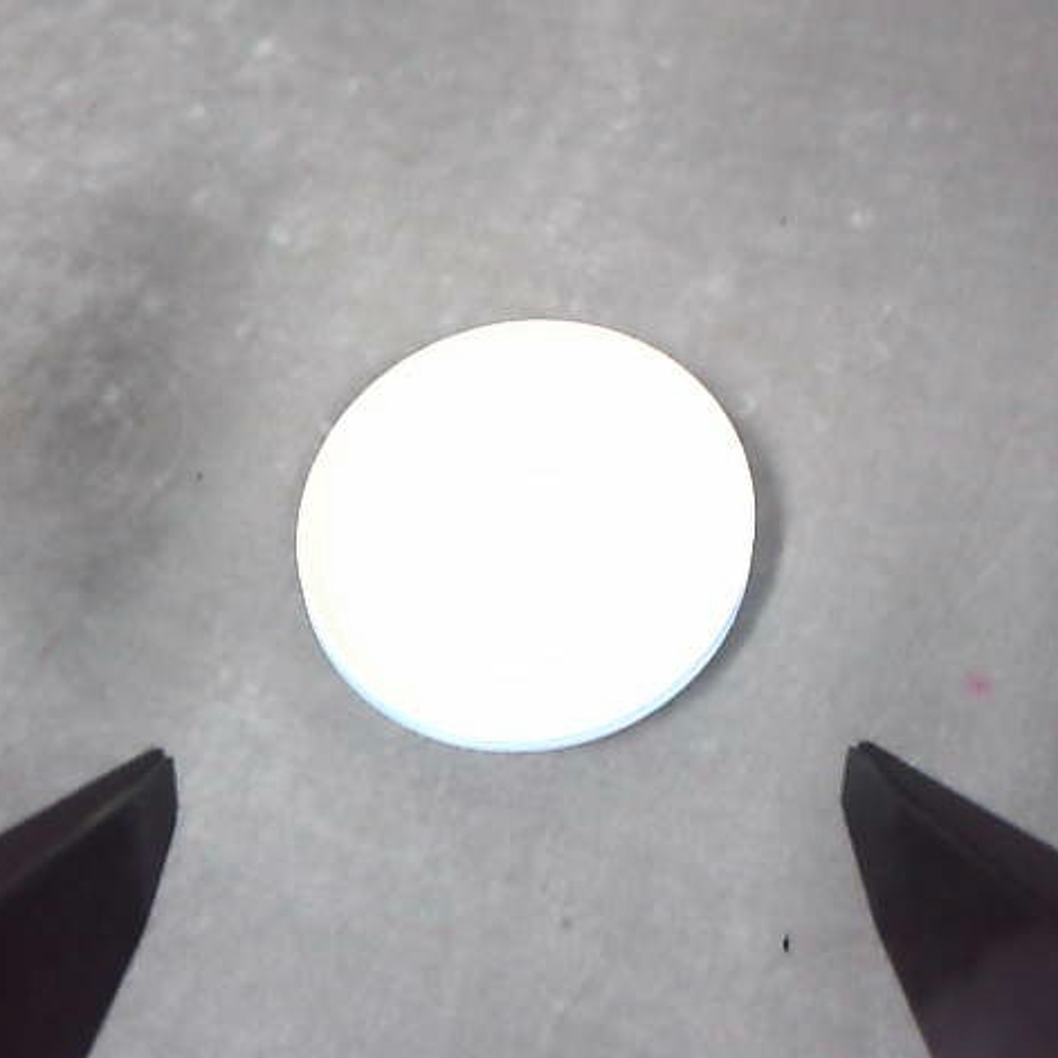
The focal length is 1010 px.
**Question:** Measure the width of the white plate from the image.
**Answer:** 20.7 cm.

